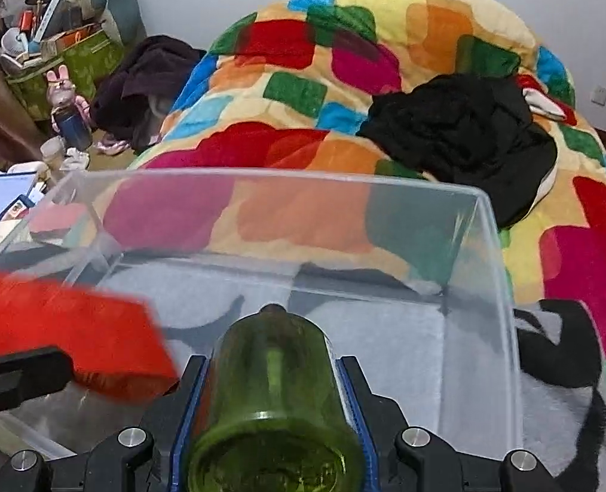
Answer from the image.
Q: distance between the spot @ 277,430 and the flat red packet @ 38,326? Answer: Straight line: 11.7 cm.
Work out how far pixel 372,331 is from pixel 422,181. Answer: 8.4 cm
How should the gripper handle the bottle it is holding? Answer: Keep a steady, gentle grip and set it down softly, since it may be breakable.
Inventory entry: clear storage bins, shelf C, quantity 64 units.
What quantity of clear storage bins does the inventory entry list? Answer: The entry lists 64 units.
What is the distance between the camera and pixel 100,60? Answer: 132.7 cm or so.
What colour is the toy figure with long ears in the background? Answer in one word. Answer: Pink
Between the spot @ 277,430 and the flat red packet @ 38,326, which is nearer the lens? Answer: That would be the spot @ 277,430.
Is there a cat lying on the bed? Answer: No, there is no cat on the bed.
